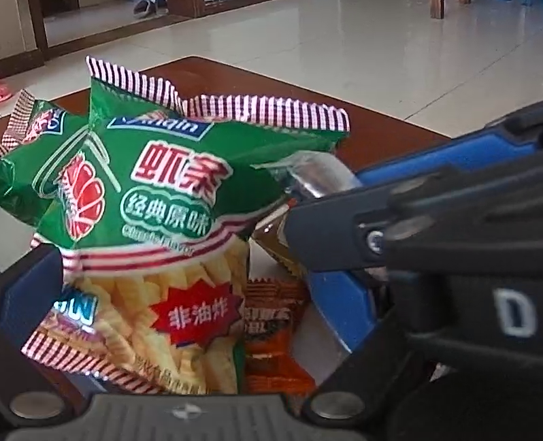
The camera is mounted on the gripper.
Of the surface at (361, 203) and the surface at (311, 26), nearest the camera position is the surface at (361, 203).
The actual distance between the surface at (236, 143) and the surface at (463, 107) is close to 1.6 meters.
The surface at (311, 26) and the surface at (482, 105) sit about 1.1 meters from each other.
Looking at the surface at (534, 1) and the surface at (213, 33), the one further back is the surface at (534, 1).
